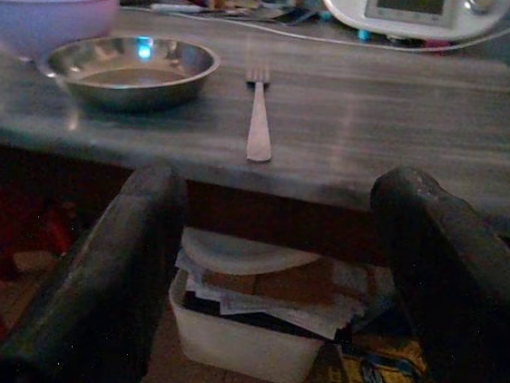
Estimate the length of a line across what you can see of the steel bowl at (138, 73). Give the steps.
Actual size ≈ 12.4 cm
Opposite edges: (44, 73), (210, 73)
Size in the image = 210 - 44 = 166 px
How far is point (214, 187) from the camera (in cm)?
24.4
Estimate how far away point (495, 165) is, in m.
0.260
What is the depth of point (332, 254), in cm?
25.8
